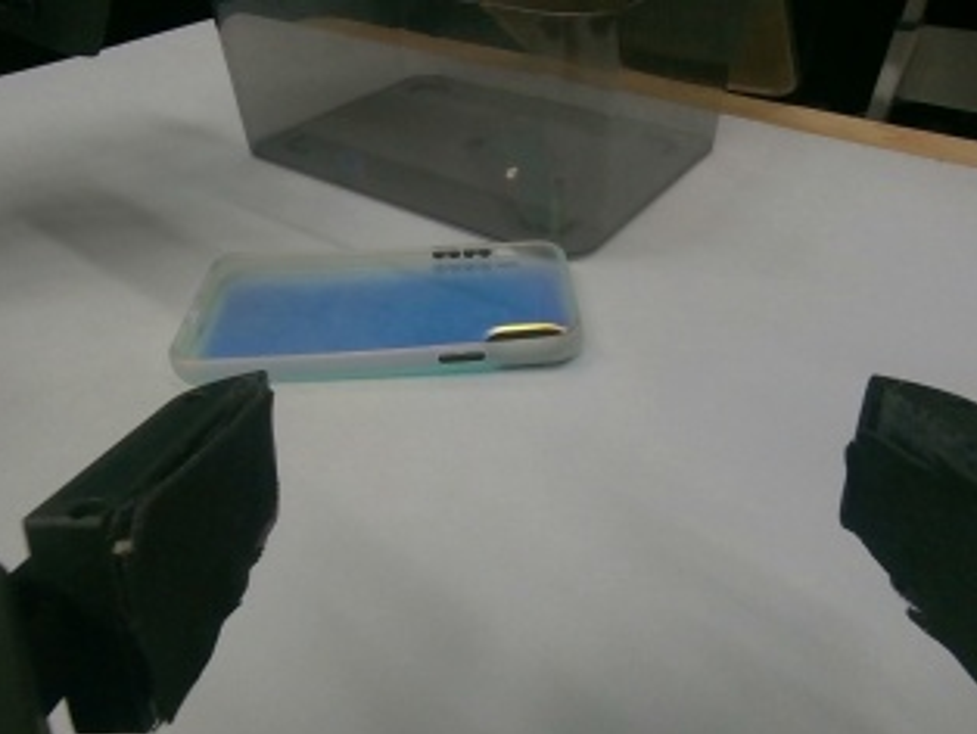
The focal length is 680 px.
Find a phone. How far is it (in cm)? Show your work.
Location: (406, 312)
Edges: (186, 322), (574, 303)
Apparent span = √((574 - 186)² + (322 - 303)²) = 388 px
Real span ≈ 15.3 cm
Distance = focal length · real span / apparent span = 680 · 15.3 / 388 = 26.8 cm
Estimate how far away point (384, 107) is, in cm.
29.9
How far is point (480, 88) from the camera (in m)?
0.263
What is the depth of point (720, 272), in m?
0.285
